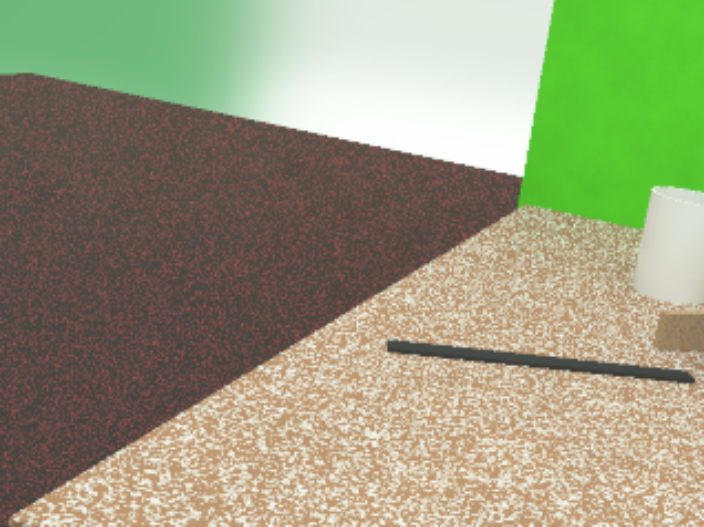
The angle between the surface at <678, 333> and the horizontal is 90°.
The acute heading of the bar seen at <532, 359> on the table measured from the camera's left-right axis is 2°.
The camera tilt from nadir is 74°.
